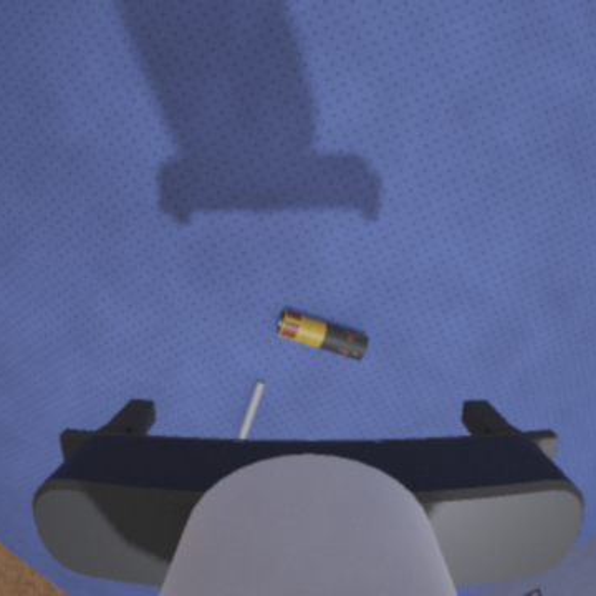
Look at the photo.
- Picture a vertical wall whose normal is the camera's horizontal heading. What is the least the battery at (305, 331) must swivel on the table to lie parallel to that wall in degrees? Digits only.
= 21
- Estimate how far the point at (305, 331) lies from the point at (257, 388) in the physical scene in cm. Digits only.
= 7.5
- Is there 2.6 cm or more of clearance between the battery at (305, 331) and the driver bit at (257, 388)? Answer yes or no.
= Yes.
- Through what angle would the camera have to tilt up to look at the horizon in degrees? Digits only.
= 64
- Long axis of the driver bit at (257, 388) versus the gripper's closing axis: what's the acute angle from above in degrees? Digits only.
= 71
